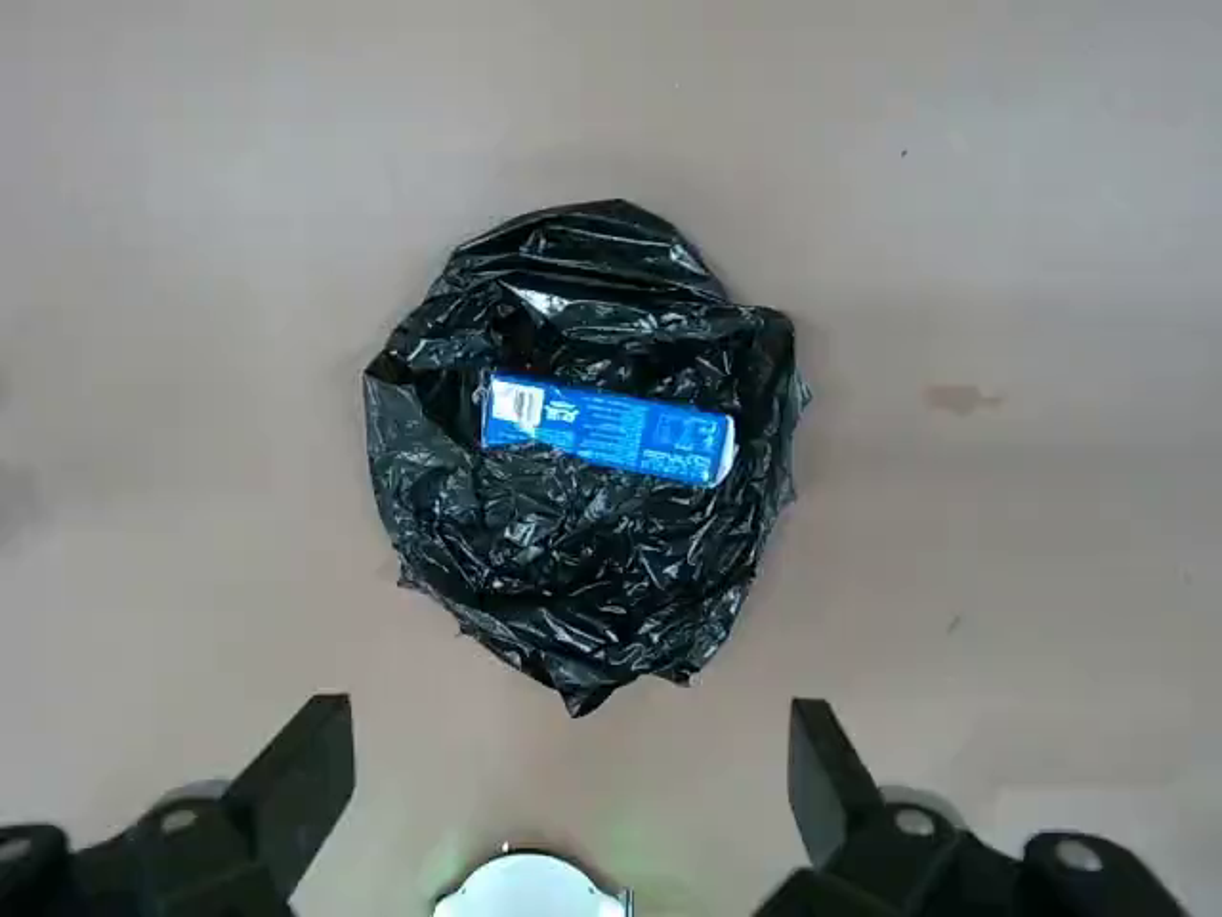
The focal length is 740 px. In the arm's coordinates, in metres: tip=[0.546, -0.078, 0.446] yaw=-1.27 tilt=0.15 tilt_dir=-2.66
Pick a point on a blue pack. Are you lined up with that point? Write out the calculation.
Blue pack: at (606, 426)
Where the gripper would land: (596, 395)
Offset right in the picture ≈ 0.006 m
Offset up in the picture ≈ -0.024 m
Picture right, in the arm's axes = (cos(yaw), sin(yaw)) = (cos(-1.27), sin(-1.27)) = (0.296, -0.955)
Picture up, in the arm's axes = (-sin(yaw), cos(yaw)) = (0.955, 0.296)
Move = offset right × picture right + offset up × picture up = 0.006 × (0.296, -0.955) + (-0.024) × (0.955, 0.296) = (-0.021, -0.013) m
Goal = tip + move = (0.546, -0.078) + (-0.021, -0.013) = (0.525, -0.091) m
Length of the move = √((-0.021)² + (-0.013)²) = 0.025 m
Lined up (within 0.02 m)? 0.025 ≥ 0.02, so no
